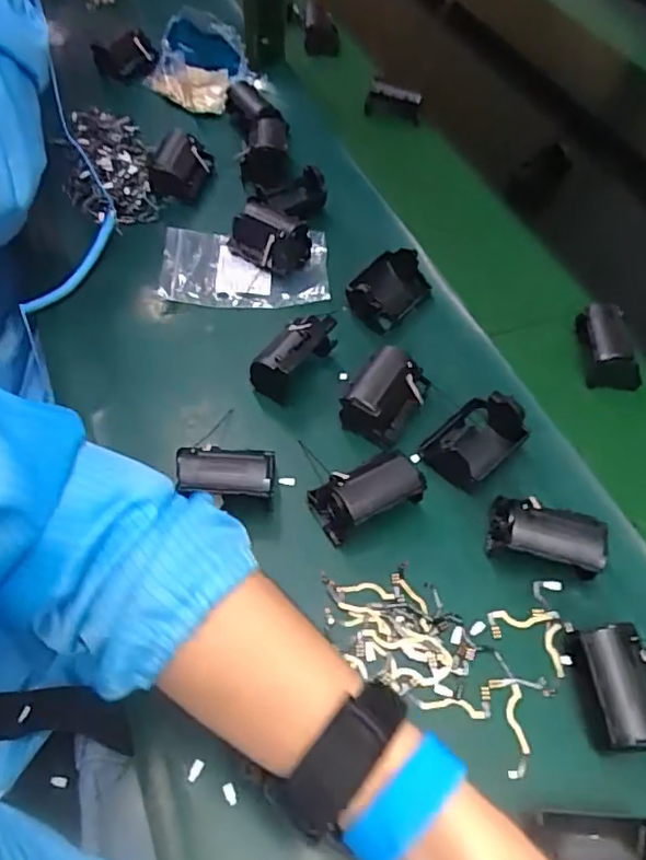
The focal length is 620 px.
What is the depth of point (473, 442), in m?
0.45
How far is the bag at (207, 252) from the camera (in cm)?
58.3
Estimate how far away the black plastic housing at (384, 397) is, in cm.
48.4
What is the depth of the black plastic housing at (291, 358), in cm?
50.0
